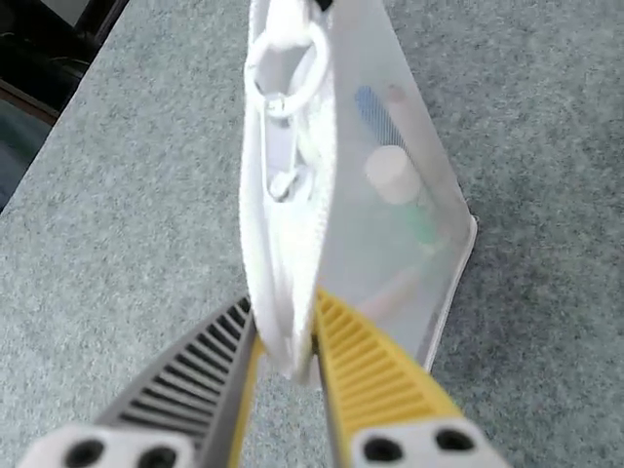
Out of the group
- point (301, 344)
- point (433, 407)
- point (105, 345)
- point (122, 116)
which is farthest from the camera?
point (122, 116)

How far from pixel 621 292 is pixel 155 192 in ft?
1.05

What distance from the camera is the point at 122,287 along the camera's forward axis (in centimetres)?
35.2

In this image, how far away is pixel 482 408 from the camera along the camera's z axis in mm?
252

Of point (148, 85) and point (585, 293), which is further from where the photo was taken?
point (148, 85)

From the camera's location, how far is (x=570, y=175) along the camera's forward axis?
0.845 feet

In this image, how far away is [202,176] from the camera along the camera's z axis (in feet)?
1.13

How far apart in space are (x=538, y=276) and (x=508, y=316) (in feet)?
0.09

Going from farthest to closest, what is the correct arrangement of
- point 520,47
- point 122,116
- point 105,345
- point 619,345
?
point 122,116
point 105,345
point 520,47
point 619,345

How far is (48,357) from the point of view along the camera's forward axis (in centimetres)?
36.5

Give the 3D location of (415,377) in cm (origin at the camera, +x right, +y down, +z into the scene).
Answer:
(2.5, 3.2, 9.6)

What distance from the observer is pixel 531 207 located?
26.2cm

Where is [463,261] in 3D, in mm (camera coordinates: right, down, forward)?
(96, 20, 265)

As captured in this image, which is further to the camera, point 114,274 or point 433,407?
point 114,274

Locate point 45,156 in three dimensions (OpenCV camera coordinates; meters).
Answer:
(-0.234, -0.066, 0.407)

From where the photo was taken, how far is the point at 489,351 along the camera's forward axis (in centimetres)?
25.6

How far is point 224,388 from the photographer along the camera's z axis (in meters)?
0.09

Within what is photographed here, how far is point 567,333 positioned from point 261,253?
211 mm

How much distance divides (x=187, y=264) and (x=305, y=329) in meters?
0.24

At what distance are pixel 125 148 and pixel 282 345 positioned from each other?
12.36 inches

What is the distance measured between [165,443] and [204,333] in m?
0.03

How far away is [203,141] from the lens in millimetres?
350

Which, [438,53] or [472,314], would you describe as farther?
[438,53]
